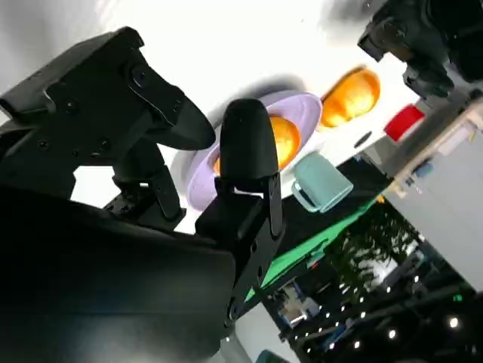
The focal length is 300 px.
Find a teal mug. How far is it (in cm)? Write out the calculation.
Location: (319, 187)
Edge pixels: (299, 202), (334, 167)
Apparent span = √((334 - 299)² + (202 - 167)²) = 49 px
Real span ≈ 9.5 cm
Distance from the camera = focal length × real span / apparent span = 300 × 9.5 / 49 = 58.2 cm
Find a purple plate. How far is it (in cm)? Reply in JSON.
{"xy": [300, 107], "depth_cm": 35.9}
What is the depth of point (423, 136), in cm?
214.2
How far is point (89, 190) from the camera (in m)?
0.254
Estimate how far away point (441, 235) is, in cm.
245.5
